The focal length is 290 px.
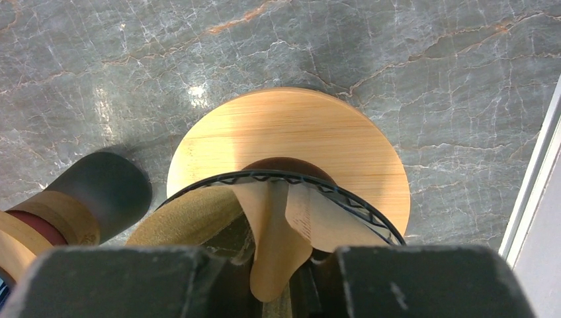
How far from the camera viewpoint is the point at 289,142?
140 mm

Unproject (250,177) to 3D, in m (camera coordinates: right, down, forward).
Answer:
(-0.011, 0.007, 0.109)

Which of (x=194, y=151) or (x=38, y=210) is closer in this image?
(x=194, y=151)

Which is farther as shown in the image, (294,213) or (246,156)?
(246,156)

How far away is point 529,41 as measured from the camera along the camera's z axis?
22.3cm

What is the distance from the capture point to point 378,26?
0.760 feet

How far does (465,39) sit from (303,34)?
131 mm

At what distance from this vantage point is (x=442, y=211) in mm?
286

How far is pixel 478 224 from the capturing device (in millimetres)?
287

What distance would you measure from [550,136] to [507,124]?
0.127ft

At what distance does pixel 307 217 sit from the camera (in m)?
0.087

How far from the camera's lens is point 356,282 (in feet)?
0.104

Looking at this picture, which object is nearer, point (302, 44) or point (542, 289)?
point (302, 44)

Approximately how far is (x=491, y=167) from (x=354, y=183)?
198mm

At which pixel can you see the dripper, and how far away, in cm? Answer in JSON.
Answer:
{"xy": [284, 176], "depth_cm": 10.9}

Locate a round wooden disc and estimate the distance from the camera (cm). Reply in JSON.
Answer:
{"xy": [292, 129], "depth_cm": 13.9}

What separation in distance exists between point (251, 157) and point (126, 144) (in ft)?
0.712

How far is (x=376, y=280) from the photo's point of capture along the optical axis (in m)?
0.032

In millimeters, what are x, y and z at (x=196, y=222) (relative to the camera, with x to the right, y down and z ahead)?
(-23, 18, 81)

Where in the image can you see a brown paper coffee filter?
[278,246]
